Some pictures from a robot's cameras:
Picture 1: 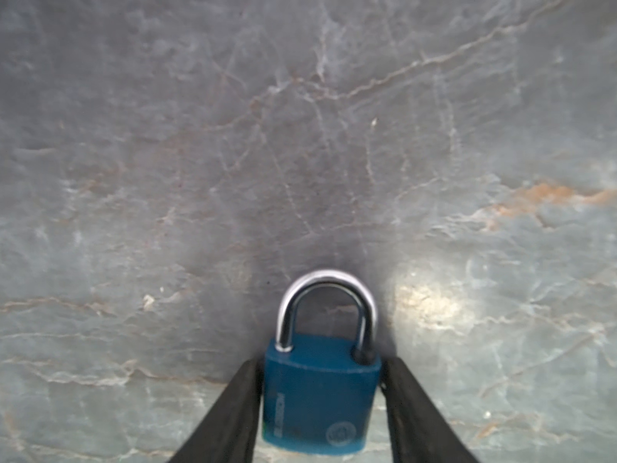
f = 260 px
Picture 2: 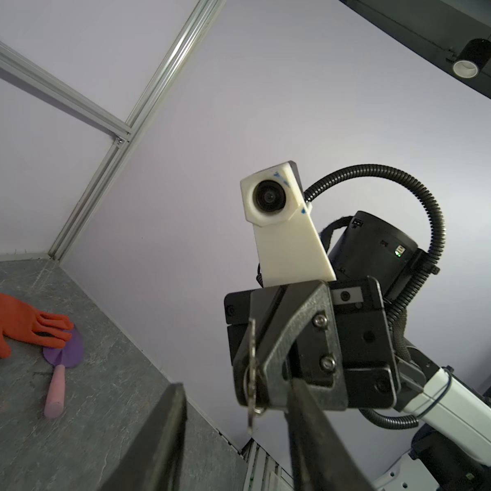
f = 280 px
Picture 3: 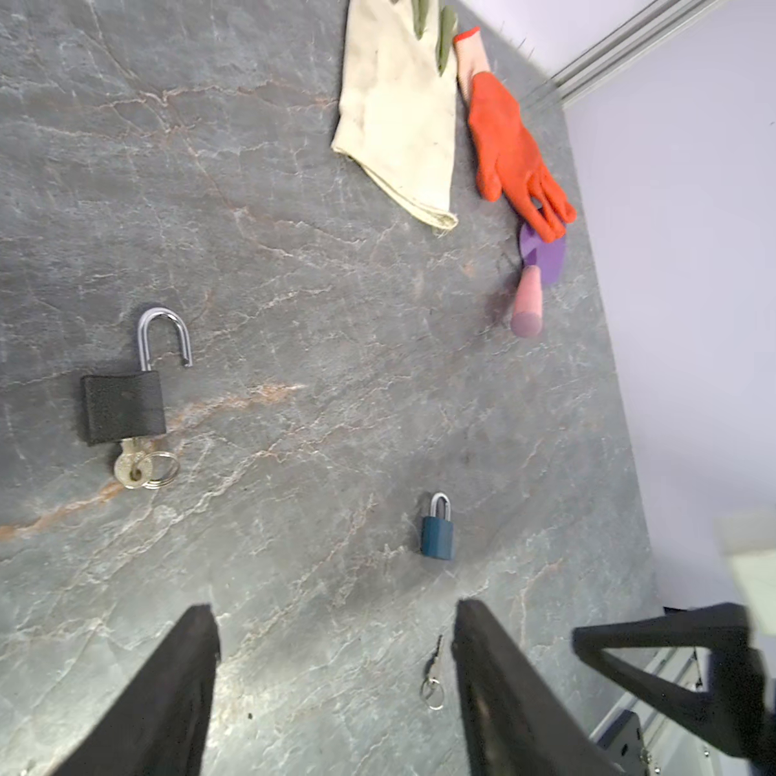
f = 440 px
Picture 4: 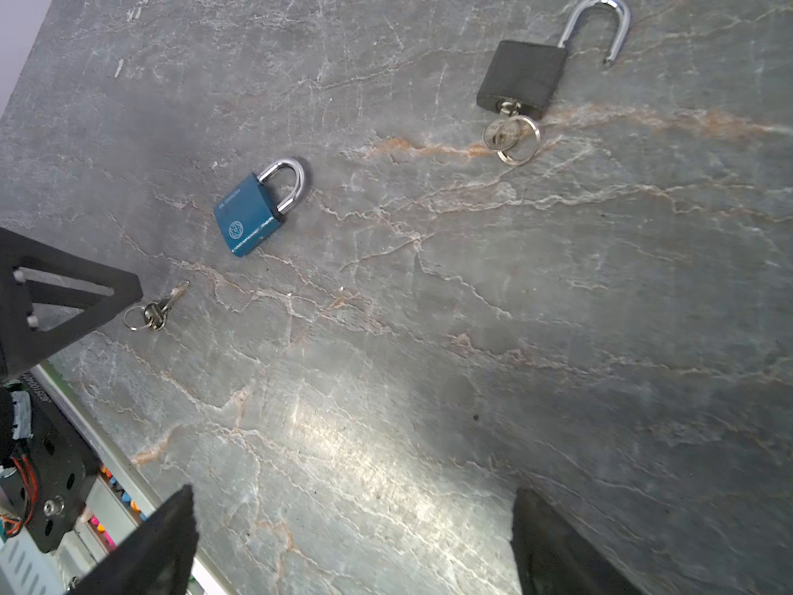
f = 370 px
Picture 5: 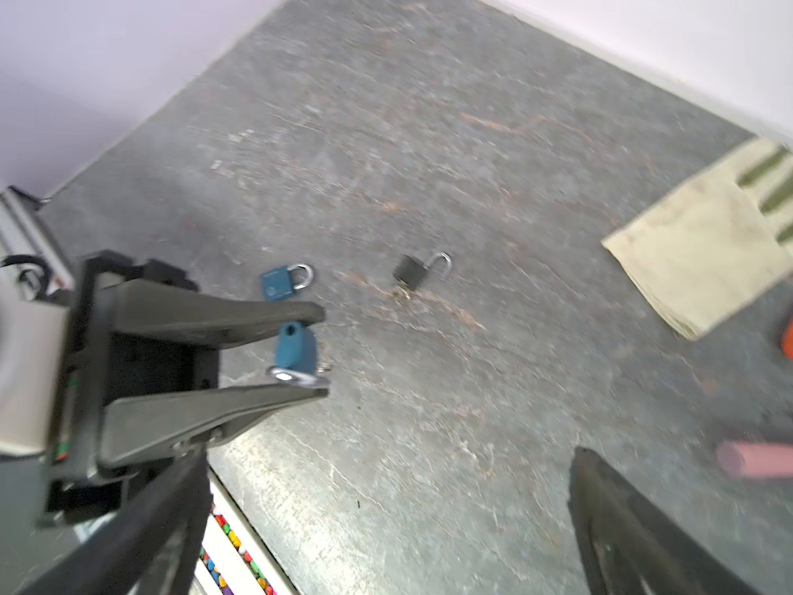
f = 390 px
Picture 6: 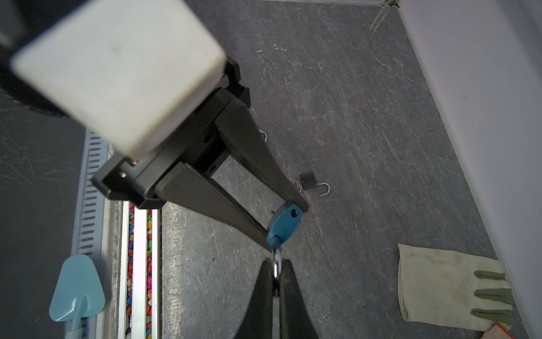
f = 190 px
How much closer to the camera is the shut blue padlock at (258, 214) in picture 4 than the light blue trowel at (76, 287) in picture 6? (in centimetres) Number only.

7.7

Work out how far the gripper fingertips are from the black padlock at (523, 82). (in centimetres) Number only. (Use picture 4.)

18.3

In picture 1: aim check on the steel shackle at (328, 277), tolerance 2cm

nope

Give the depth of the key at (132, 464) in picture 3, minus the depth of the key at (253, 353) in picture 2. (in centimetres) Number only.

7.9

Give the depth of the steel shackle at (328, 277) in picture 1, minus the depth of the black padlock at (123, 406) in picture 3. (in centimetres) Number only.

-10.6

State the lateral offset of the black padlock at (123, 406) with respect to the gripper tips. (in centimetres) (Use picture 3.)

left by 8.7

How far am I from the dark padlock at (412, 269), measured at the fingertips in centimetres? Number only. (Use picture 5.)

36.8

